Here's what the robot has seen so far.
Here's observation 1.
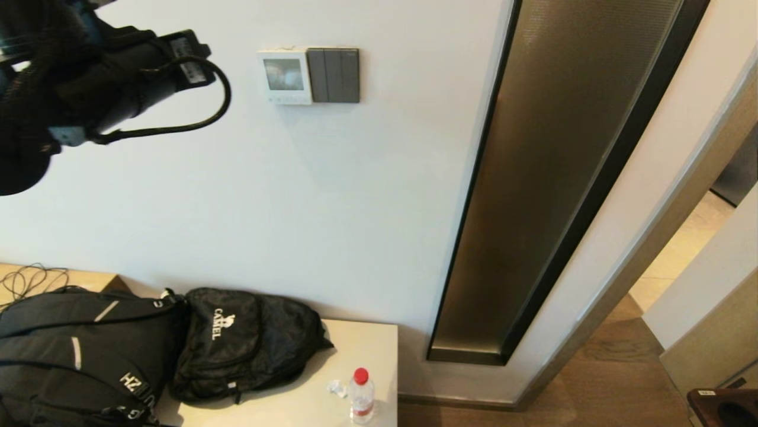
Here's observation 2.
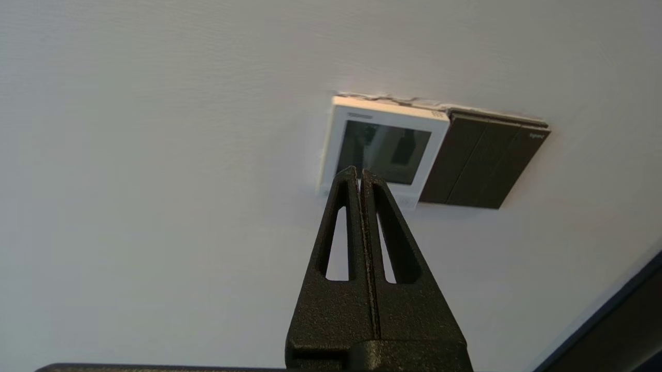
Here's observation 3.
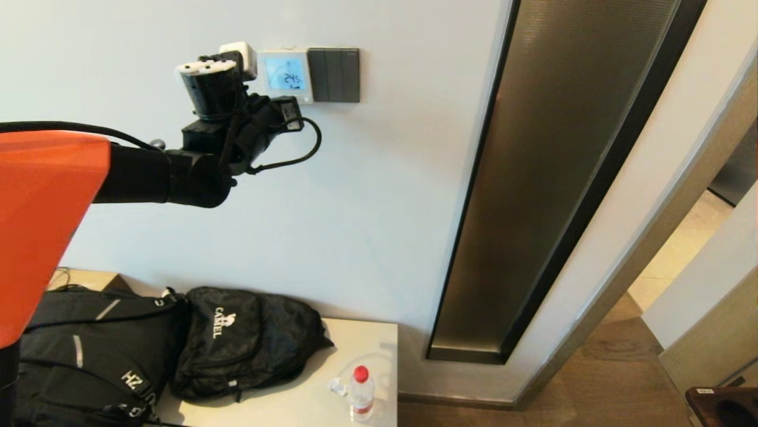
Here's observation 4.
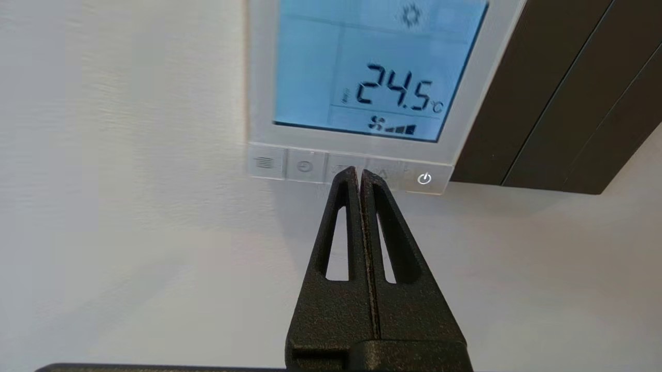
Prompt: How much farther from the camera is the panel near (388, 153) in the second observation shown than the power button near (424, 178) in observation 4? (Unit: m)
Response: 0.092 metres

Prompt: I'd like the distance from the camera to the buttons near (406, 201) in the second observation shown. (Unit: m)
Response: approx. 0.254 metres

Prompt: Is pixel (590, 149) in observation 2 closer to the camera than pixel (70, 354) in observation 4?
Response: no

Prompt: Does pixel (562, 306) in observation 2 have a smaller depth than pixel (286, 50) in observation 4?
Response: no

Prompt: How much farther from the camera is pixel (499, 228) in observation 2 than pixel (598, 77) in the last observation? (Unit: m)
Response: 0.197 metres

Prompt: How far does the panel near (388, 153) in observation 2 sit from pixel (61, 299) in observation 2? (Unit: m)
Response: approx. 0.338 metres

